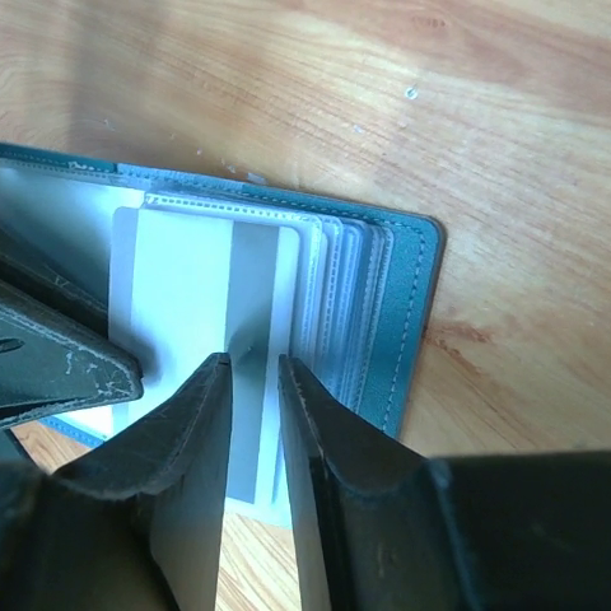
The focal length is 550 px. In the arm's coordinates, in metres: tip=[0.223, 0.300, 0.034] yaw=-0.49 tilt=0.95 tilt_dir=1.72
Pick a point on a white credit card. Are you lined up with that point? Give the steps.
White credit card: at (203, 267)
Where the gripper would land if it went straight down: (254, 364)
Gap right in the image ≈ -0.012 m
Gap up in the image ≈ 0.027 m
Image right, in the arm's axes = (cos(yaw), sin(yaw)) = (cos(-0.49), sin(-0.49)) = (0.882, -0.471)
Image up, in the arm's axes = (-sin(yaw), cos(yaw)) = (0.471, 0.882)
Move = gap right × image right + gap up × image up = -0.012 × (0.882, -0.471) + 0.027 × (0.471, 0.882) = (0.002, 0.029) m
Target = tip + move = (0.223, 0.300) + (0.002, 0.029) = (0.225, 0.329) m
Length of the move = √(0.002² + 0.029²) = 0.029 m
Lined up (within 0.02 m)? 0.029 ≥ 0.02, so no
